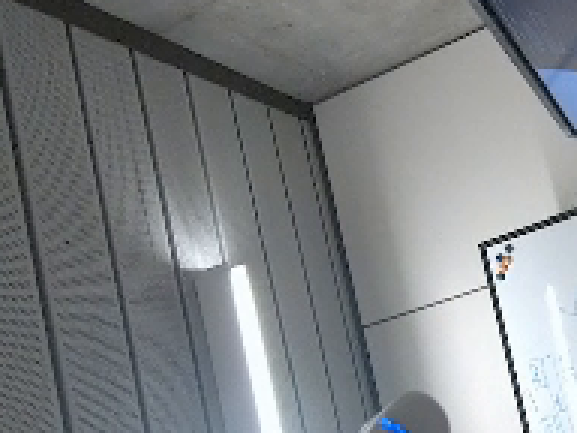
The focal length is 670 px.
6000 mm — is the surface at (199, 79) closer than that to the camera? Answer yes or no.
Yes.

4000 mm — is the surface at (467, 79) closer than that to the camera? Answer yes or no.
Yes.

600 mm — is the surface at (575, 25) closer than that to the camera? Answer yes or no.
No.

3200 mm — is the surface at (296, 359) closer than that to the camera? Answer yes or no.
Yes.

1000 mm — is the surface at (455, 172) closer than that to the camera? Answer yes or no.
No.

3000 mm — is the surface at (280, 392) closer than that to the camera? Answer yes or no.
Yes.

